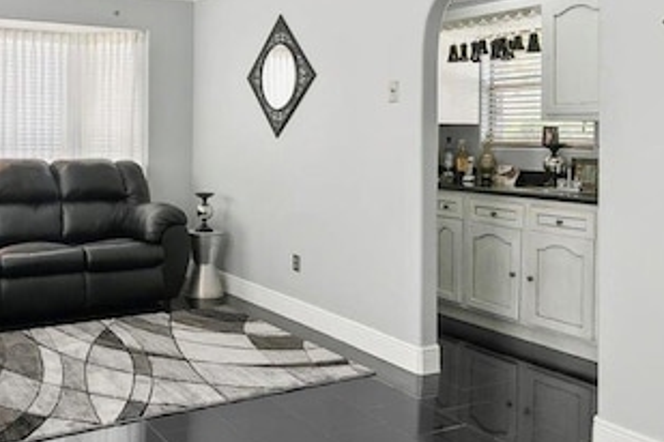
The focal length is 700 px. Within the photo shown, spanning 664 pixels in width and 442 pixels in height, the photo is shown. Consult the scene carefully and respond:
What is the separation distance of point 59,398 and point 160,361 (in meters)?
0.71

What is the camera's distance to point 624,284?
3.23 meters

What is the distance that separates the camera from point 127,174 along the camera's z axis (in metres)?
5.54

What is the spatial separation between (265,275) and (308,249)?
0.61m

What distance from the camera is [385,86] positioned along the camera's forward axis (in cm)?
423

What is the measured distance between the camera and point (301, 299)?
509cm

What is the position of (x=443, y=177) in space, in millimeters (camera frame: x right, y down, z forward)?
(840, -360, 5750)

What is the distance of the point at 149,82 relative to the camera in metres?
6.01

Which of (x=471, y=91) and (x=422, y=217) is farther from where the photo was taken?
(x=471, y=91)

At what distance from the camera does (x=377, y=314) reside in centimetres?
447

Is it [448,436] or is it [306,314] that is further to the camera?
[306,314]

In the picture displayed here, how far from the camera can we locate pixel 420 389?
12.9ft

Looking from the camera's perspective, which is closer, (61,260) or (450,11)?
(61,260)

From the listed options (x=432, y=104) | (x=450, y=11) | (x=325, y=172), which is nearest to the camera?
(x=432, y=104)

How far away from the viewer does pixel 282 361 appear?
4165 millimetres

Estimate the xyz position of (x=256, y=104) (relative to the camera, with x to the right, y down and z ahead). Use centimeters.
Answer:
(-59, -91, 542)

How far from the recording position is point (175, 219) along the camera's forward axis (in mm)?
5163

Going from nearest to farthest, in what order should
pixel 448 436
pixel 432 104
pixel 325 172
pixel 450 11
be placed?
pixel 448 436 < pixel 432 104 < pixel 325 172 < pixel 450 11

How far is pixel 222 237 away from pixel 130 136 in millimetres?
1251

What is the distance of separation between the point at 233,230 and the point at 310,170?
120 centimetres

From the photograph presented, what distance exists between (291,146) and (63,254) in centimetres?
178

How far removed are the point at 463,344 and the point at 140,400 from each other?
2.17 m

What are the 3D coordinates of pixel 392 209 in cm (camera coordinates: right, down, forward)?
(33, -8, 429)
